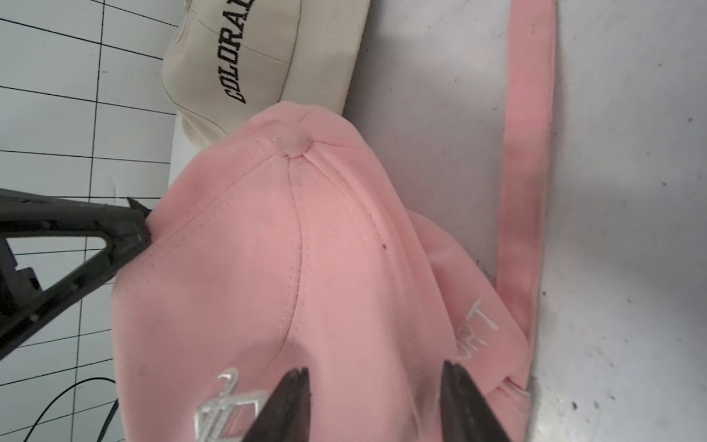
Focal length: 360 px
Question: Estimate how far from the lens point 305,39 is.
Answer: 23.3 centimetres

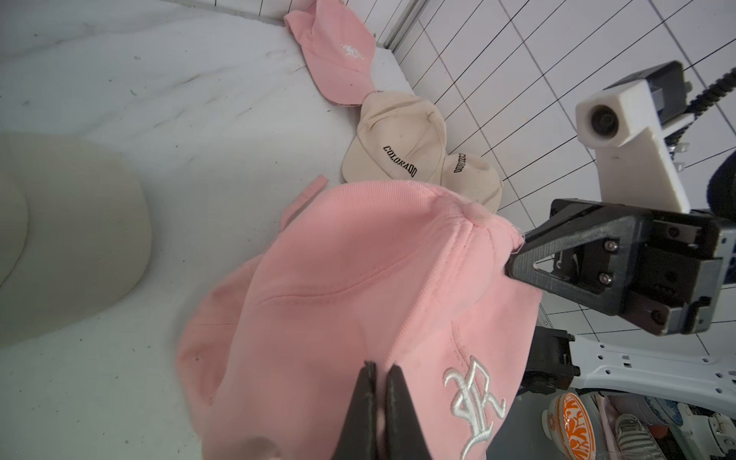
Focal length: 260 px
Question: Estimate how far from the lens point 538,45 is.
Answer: 53.6 centimetres

